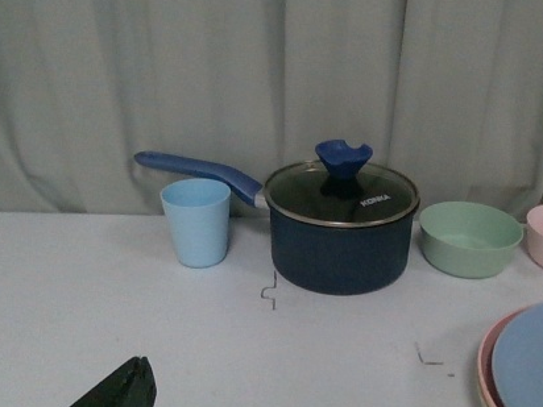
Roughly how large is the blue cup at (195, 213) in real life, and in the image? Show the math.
Physical size ~ 10.0 cm
Edges: (195, 179), (195, 266)
Size in pixels = 266 - 179 = 87 px
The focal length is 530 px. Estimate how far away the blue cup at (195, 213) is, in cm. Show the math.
Distance from the camera = focal length * physical size / size in pixels = 530 * 10.0 / 87 = 60.9 cm
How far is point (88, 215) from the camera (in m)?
0.722
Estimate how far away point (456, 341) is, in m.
0.498
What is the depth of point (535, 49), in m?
0.573
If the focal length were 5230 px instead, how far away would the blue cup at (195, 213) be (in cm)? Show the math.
Distance from the camera = focal length * physical size / size in pixels = 5230 * 10.0 / 87 = 601.1 cm
